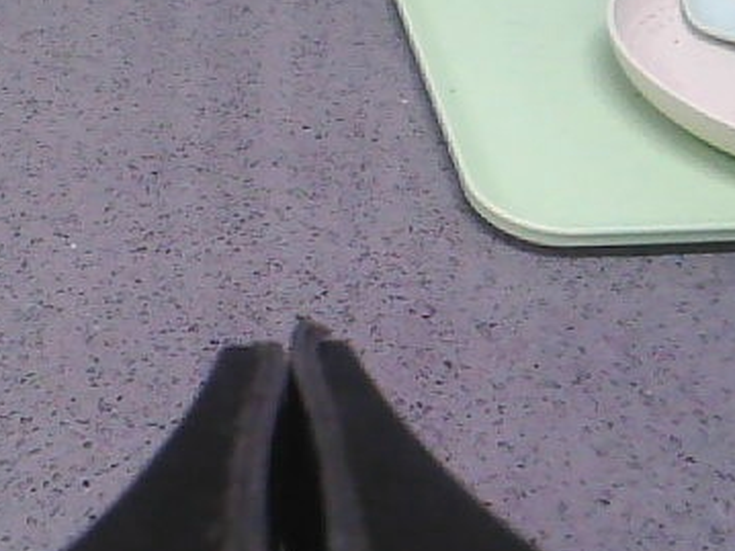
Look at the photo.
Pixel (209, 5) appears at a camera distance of 0.517 m.
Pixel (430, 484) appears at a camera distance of 0.088 m.
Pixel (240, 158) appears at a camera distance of 0.419 m.
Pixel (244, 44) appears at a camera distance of 0.489 m.
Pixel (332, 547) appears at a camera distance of 0.081 m.
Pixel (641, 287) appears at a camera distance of 0.378 m.
